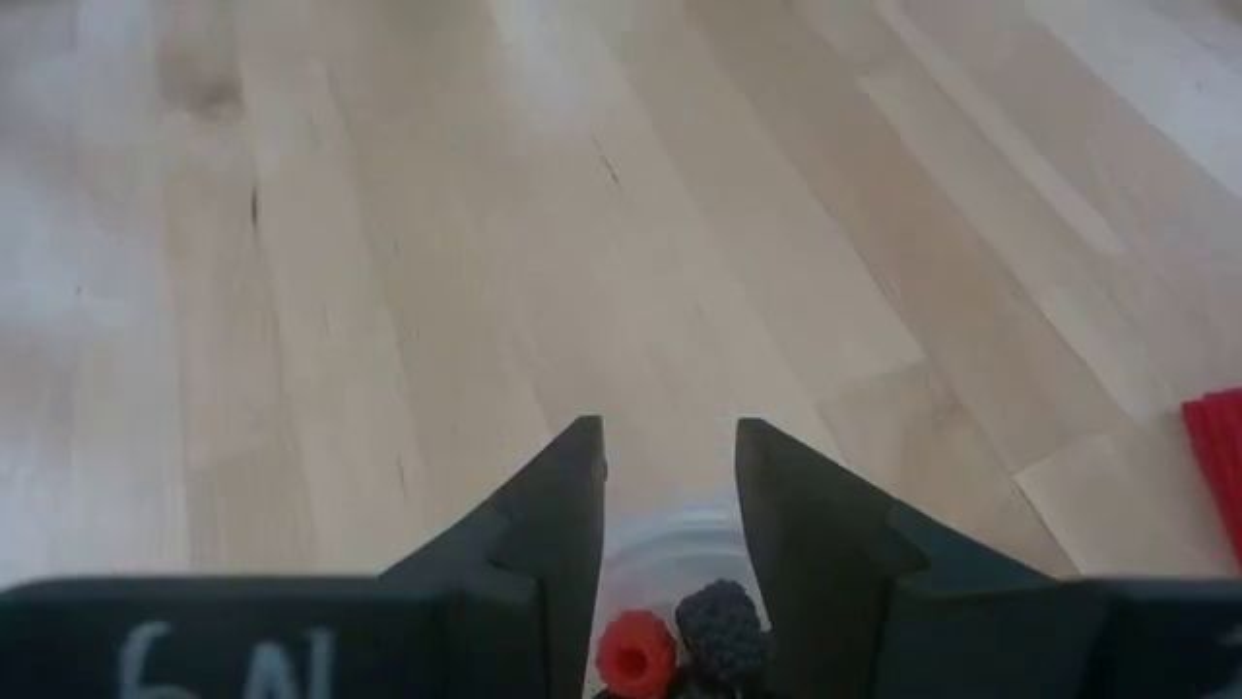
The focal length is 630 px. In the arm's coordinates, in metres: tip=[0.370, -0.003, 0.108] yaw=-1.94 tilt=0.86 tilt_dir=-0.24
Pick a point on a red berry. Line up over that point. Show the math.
Red berry: pixel (635, 657)
Spot straight below the gripper: (706, 563)
Offset right in the image ≈ -0.021 m
Offset up in the image ≈ -0.029 m
Image right, in the arm's axes = (cos(yaw), sin(yaw)) = (cos(-1.94), sin(-1.94)) = (-0.361, -0.933)
Image up, in the arm's axes = (-sin(yaw), cos(yaw)) = (0.933, -0.361)
Move = offset right × image right + offset up × image up = -0.021 × (-0.361, -0.933) + (-0.029) × (0.933, -0.361) = (-0.019, 0.030) m
Target = tip + move = (0.370, -0.003) + (-0.019, 0.030) = (0.351, 0.027) m
Distance to move = √((-0.019)² + 0.030²) = 0.036 m
Lined up to begin with (within 0.02 m)? 0.036 ≥ 0.02, so no
